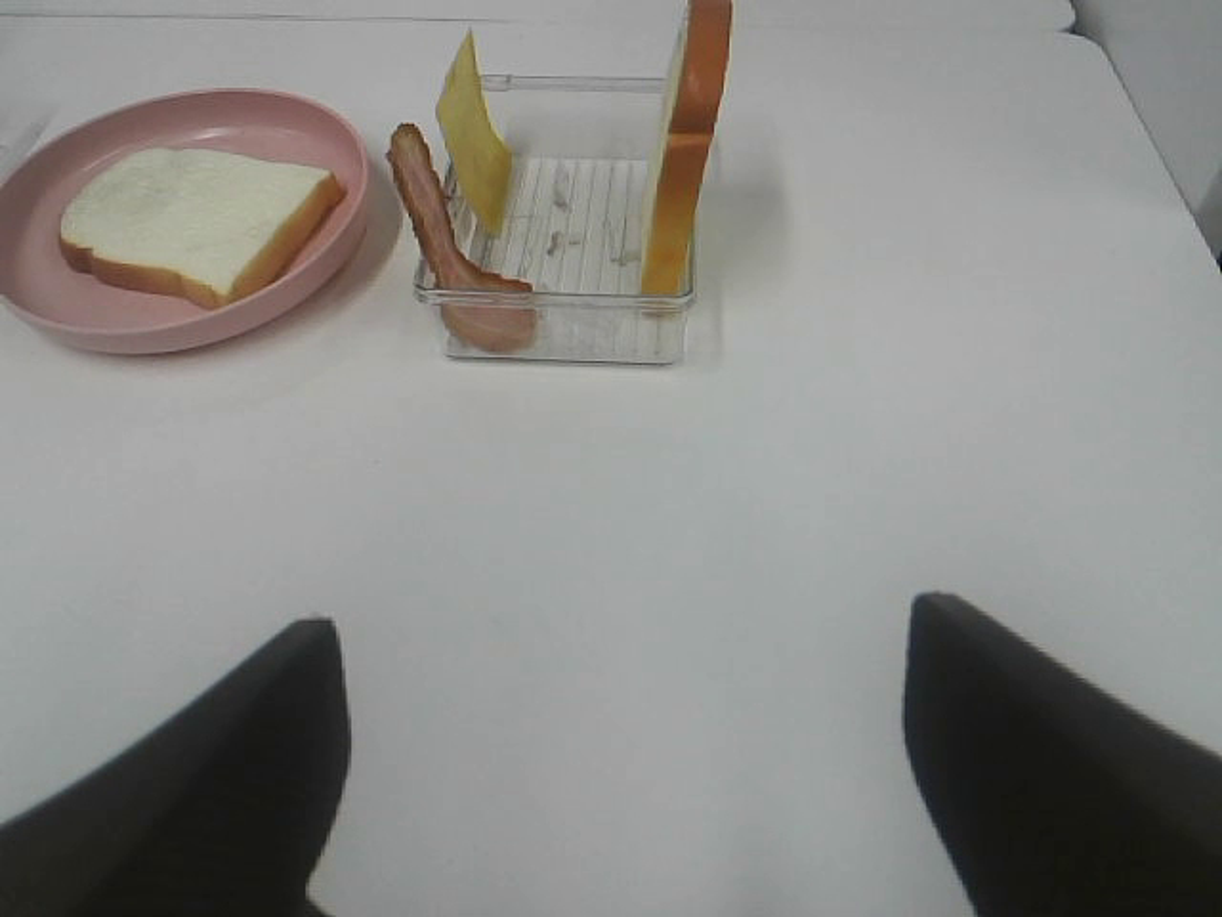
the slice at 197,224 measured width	129 millimeters
